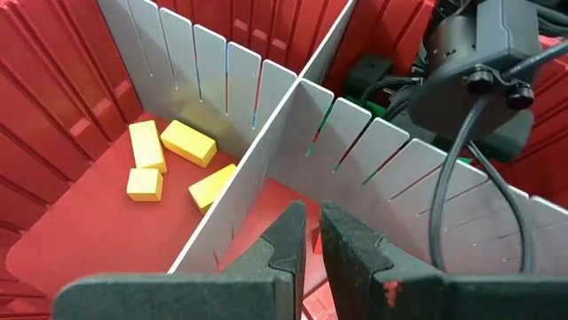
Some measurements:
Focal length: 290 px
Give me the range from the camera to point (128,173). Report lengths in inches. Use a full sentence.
The distance between the lens and point (128,173) is 13.9 in.
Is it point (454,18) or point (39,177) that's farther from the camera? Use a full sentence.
Of point (454,18) and point (39,177), the more remote from the camera is point (39,177).
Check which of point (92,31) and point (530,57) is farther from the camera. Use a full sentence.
Between point (92,31) and point (530,57), the more distant from the lens is point (92,31).
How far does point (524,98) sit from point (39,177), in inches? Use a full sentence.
distance from point (39,177) to point (524,98) is roughly 15.1 in
